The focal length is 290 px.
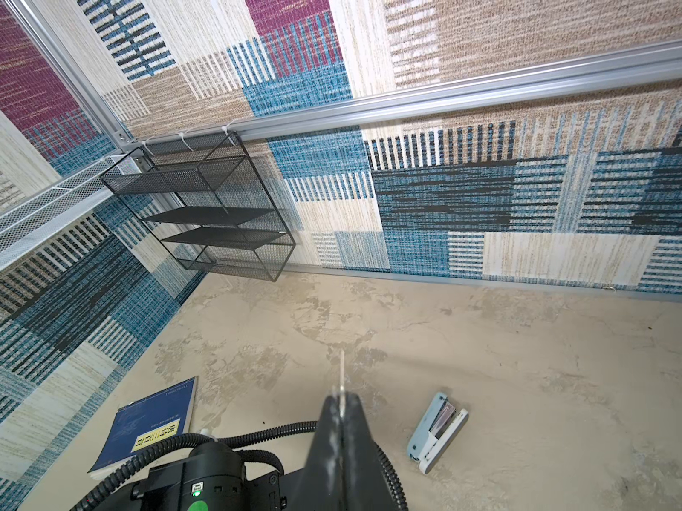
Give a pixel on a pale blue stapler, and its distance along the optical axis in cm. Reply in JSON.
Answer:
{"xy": [437, 431], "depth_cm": 43.2}

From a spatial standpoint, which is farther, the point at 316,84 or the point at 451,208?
the point at 451,208

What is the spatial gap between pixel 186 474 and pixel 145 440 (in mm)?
468

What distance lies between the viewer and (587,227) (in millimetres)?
496

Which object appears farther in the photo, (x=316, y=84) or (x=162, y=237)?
(x=162, y=237)

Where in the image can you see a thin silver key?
[341, 371]

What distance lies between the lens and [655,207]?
0.44m

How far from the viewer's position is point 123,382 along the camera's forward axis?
2.334 ft

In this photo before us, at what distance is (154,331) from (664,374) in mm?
1118

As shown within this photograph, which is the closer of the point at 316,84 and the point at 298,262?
the point at 316,84

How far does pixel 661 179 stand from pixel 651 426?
32.4 cm

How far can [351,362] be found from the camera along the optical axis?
0.57 metres

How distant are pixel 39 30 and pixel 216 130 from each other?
43.2cm

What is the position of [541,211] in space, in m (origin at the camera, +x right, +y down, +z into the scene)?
(0.354, -0.074, 0.507)

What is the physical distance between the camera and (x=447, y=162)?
1.674 ft

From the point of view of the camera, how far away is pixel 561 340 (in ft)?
1.62

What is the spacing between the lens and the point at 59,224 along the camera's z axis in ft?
1.91

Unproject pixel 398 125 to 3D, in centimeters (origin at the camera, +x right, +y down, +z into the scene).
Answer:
(9.9, -21.1, 49.7)

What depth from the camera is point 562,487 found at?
373mm
